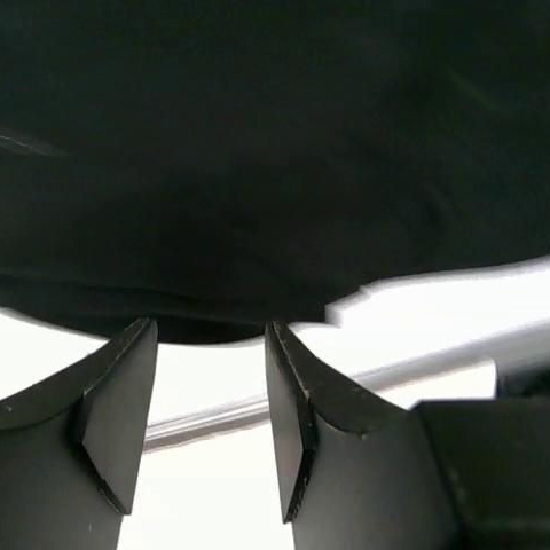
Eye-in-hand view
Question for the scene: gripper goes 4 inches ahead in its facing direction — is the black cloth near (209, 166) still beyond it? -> Yes.
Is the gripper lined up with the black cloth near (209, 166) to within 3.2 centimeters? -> No.
